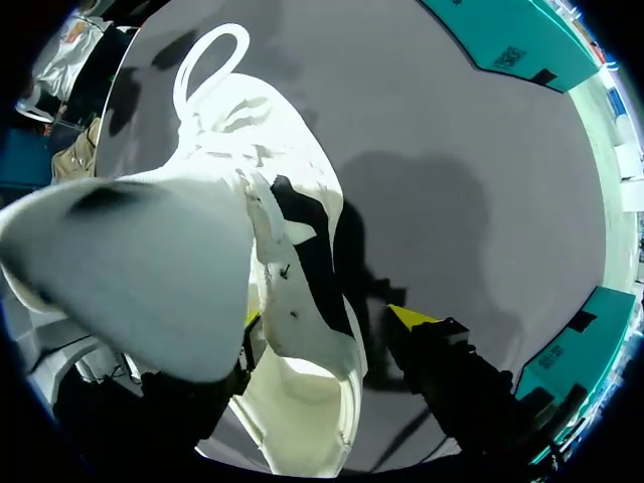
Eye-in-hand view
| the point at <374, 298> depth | 16.8 cm |
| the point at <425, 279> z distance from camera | 16.5 cm |
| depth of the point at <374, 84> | 16.4 cm |
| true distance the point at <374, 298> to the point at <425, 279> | 4.6 cm |
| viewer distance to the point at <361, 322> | 16.9 cm |
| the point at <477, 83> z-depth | 15.4 cm |
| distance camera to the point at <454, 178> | 16.1 cm |
